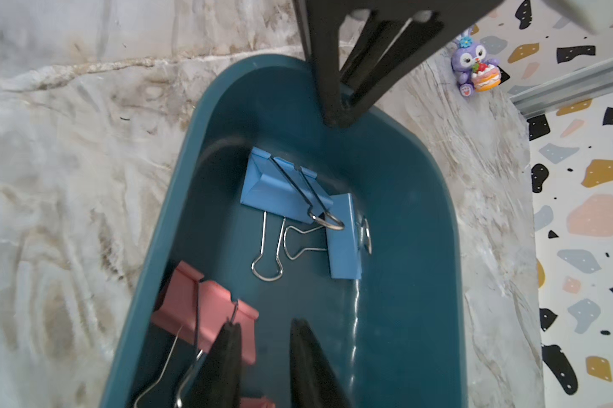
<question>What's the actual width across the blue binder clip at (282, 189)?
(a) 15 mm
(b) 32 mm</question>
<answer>(b)</answer>
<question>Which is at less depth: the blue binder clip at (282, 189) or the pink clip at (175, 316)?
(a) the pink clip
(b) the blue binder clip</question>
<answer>(a)</answer>
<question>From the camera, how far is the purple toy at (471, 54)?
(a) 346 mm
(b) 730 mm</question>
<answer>(a)</answer>
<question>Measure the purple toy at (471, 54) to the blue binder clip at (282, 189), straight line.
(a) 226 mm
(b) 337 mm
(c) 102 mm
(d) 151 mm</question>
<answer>(b)</answer>
